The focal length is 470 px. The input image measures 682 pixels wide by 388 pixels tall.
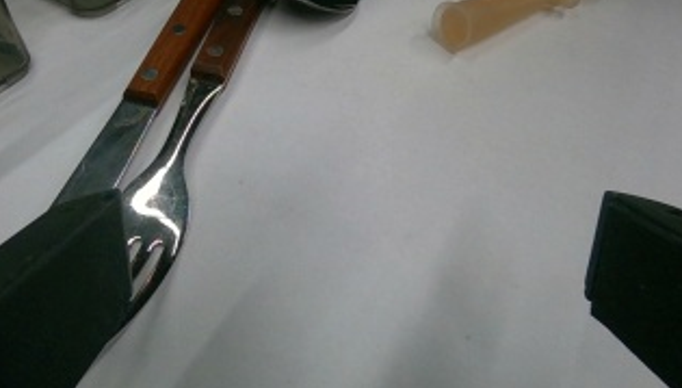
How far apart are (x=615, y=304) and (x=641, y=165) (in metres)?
0.126

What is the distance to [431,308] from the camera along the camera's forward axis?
0.449ft

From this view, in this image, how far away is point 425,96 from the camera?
0.187 m

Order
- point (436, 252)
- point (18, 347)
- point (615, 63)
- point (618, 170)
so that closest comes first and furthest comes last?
1. point (18, 347)
2. point (436, 252)
3. point (618, 170)
4. point (615, 63)

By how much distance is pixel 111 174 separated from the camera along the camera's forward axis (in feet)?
0.465

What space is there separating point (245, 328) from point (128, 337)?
0.030 meters

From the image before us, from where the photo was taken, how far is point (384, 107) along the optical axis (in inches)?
7.11

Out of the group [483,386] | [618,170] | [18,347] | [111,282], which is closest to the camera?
[18,347]

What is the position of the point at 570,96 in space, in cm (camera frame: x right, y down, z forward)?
(9.5, -4.1, 19.9)

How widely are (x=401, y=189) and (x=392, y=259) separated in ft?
0.087

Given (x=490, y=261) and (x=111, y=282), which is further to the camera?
(x=490, y=261)

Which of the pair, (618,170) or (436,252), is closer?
(436,252)

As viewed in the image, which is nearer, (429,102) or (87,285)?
(87,285)

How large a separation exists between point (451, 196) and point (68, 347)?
0.402 feet

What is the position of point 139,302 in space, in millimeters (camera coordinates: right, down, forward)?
(-54, 29, 124)

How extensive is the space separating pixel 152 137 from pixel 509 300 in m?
0.125

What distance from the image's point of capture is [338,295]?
13.5 centimetres

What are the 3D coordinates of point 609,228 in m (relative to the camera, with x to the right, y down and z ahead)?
(0.044, 0.006, 0.079)

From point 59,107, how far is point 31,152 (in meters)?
0.021

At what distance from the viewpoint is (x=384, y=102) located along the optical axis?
0.182 m

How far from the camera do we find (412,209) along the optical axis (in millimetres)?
156

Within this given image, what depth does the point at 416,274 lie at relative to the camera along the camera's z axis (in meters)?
0.143

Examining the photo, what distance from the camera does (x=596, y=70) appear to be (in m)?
0.212
